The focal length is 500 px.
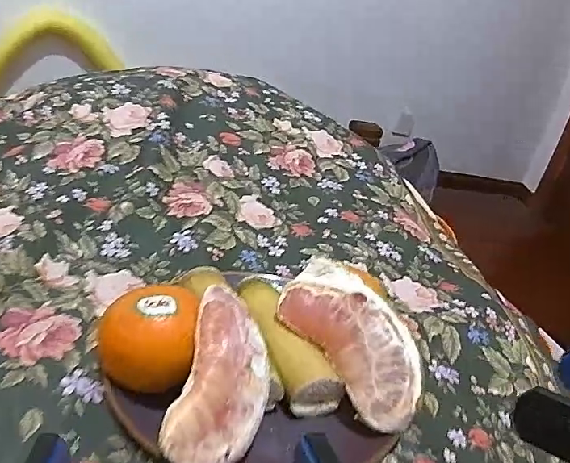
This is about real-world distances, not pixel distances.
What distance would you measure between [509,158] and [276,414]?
2.251 m

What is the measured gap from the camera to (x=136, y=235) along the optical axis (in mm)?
417

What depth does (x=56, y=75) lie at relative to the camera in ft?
4.159

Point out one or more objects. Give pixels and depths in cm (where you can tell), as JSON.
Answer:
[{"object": "dark plate", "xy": [352, 456]}, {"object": "stickered orange", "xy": [148, 335], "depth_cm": 24.4}, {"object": "flowered bedspread", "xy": [183, 185], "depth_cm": 48.7}]

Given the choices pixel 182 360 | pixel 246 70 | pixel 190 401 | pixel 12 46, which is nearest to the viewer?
pixel 190 401

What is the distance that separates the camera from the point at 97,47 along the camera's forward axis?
1.276 meters

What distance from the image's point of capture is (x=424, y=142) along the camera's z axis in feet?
5.556

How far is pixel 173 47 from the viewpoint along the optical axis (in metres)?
1.384

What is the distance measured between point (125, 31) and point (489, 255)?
1.497 m

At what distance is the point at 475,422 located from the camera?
32.3 cm

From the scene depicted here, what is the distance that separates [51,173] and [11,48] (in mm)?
960

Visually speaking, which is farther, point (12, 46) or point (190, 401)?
point (12, 46)

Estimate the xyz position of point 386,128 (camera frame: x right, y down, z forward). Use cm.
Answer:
(39.3, -39.7, 185.2)

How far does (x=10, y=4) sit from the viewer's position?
1110mm

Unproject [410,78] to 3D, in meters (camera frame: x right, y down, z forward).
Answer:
(0.478, -0.572, 1.749)

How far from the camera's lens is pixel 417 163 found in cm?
160.7

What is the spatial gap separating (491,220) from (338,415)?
1990 mm

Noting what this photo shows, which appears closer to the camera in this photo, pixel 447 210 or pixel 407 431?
pixel 407 431
